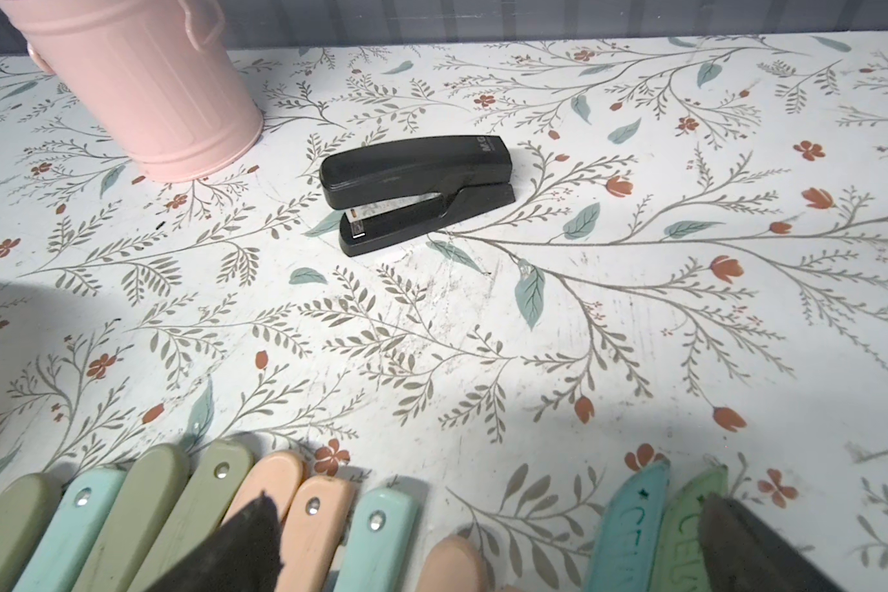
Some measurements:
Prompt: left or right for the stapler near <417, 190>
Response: Left

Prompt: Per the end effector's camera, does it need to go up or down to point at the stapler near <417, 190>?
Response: Up

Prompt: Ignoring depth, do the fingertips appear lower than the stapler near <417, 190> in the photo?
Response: Yes

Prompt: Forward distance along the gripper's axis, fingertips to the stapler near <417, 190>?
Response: 6.5 in

